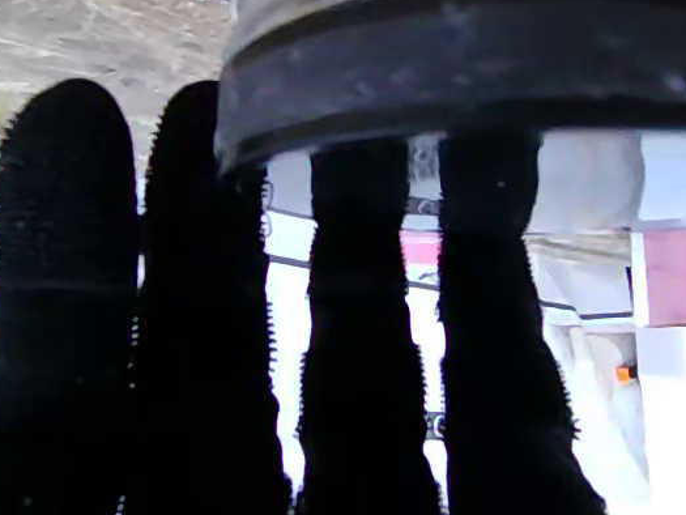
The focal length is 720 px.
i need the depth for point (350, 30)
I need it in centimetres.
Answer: It's roughly 7.1 cm from the lens.
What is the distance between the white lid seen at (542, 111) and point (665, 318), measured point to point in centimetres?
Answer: It comes to 36.7 cm.
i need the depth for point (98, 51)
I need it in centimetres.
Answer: The camera is 31.1 cm from point (98, 51).
